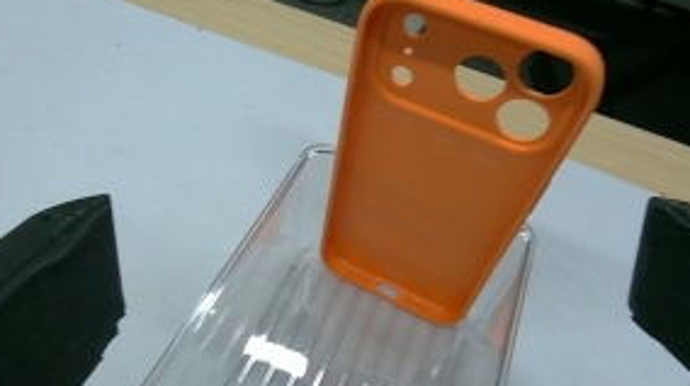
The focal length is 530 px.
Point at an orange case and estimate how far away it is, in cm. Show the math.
Position in the image: (443, 173)
Edges: (346, 100), (538, 195)
Span in the image = √((538 − 346)² + (195 − 100)²) = 214 px
Actual span ≈ 7.5 cm
Depth = focal length × actual span / span in the image = 530 × 7.5 / 214 = 18.6 cm
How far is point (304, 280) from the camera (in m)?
0.264
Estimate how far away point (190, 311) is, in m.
0.248
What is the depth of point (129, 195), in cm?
28.9
